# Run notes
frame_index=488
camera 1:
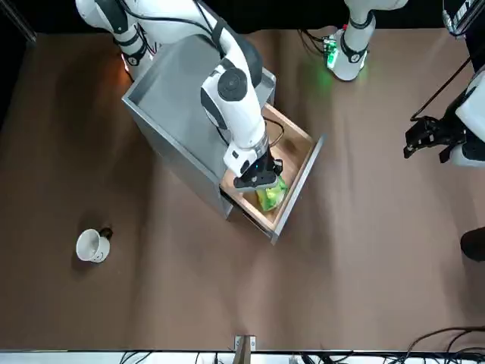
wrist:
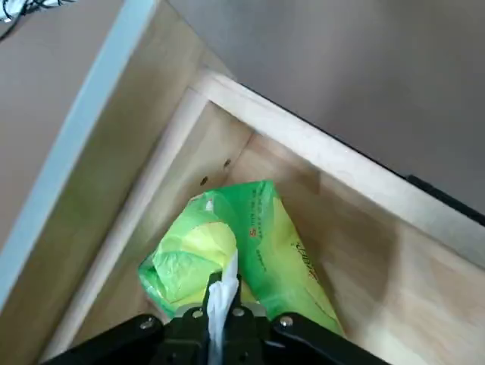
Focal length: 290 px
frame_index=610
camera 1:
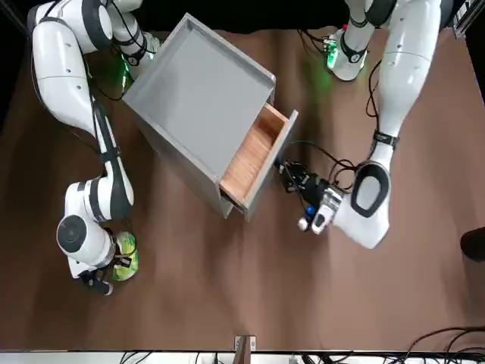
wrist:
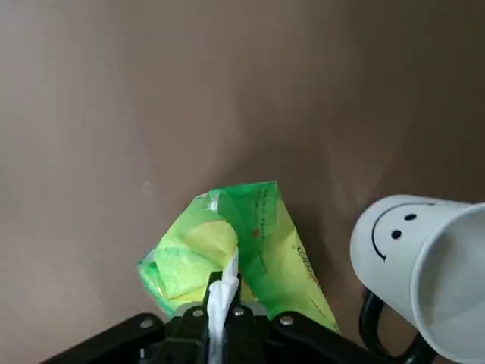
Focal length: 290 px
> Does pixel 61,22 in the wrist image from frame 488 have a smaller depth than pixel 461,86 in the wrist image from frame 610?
no
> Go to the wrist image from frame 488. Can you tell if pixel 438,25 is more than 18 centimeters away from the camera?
yes
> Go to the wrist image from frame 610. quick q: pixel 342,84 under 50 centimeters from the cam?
yes
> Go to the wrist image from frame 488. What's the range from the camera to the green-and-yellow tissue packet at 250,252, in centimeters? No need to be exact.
16
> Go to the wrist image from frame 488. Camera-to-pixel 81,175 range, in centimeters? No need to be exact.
15
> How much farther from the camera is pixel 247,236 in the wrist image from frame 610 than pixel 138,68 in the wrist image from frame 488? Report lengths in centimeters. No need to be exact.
2
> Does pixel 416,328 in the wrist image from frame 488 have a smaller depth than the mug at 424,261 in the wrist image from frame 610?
no
